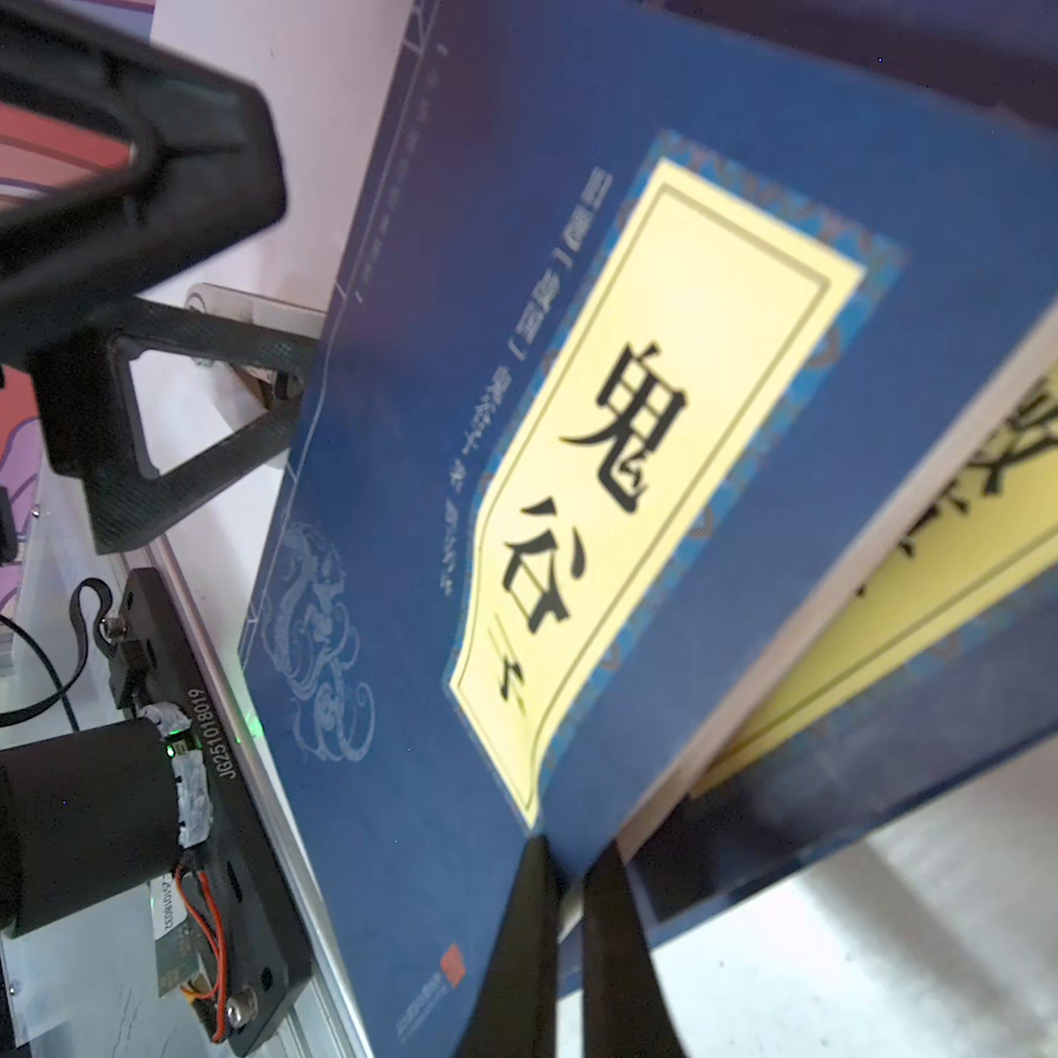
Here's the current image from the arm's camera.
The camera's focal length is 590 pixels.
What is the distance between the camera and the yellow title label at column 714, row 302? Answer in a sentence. The yellow title label at column 714, row 302 is at a depth of 8cm.
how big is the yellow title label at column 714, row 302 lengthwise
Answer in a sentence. Based on the photo, the length of the yellow title label at column 714, row 302 is estimated at 9cm.
